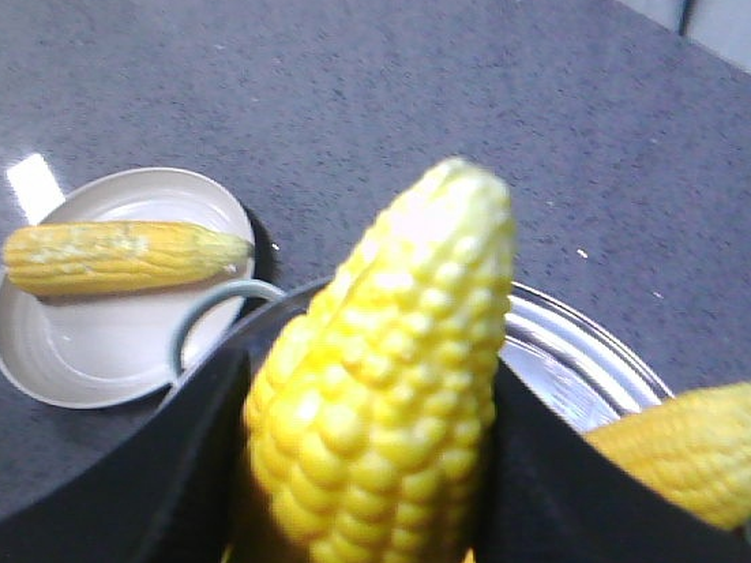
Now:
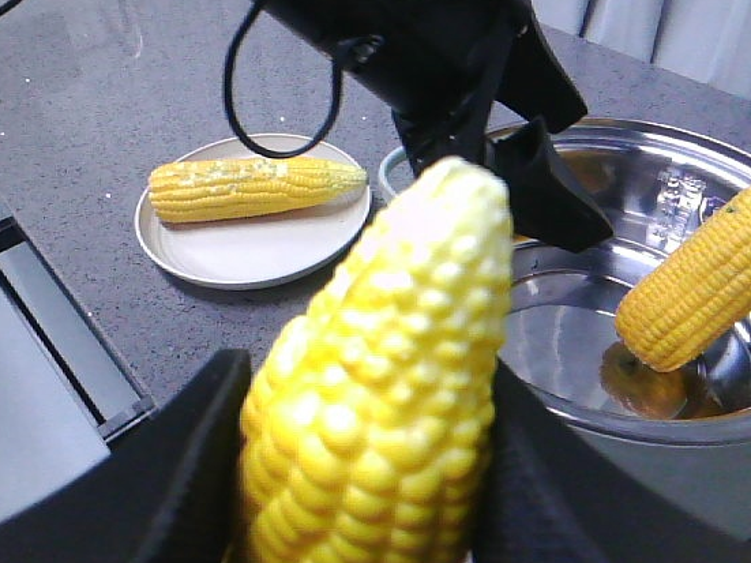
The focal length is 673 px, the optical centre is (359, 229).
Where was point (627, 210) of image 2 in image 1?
hidden
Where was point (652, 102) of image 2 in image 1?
[660, 107]
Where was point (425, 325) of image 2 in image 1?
moved
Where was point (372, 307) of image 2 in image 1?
moved
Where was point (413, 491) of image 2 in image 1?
moved
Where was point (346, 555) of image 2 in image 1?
moved
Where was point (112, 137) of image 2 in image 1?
[12, 154]
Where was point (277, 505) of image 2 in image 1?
moved
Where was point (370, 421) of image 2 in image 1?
moved
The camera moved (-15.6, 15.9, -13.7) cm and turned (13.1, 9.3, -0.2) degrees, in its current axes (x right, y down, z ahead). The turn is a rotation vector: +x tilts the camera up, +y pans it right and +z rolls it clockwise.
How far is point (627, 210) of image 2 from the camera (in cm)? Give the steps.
Match in image 1: hidden, so can't triangulate
Depth ≈ 44.1 cm
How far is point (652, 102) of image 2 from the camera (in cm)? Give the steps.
Match in image 1: (660, 107)
Lens distortion: small
Corrected for the turn = (660, 107) rotated by (-13.1, -9.3, 0.2) degrees = (533, 266)
Parallax in y = 266 − 102 = 164 px
Pixels from centre = 266 − 229 = 37 px
Depth = (focal length × move down − pixels from centre × move ahead) ÷ parallax = (673 × 15.9 − 37 × (-13.7)) ÷ 164 = (10700.7 − (-506.9)) ÷ 164 = 11207.6 ÷ 164 = 68.3 cm
